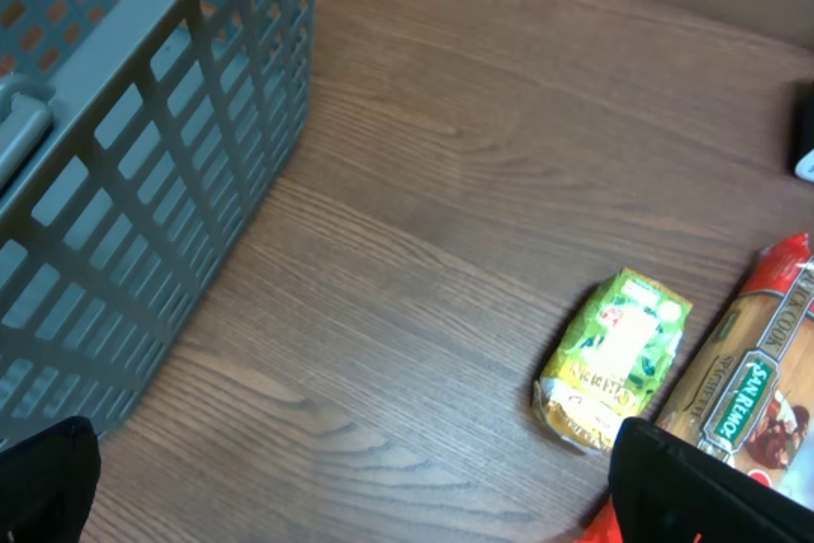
* **the basket located at [130, 142] lateral position vs fingertips (inches; count right as positive):** -3.6
* **TCP approach distance the pasta packet located at [603, 376] (inches):** 8.2
* **the pasta packet located at [603, 376] sideways distance from gripper (inches; use signs: + is right):** 7.3
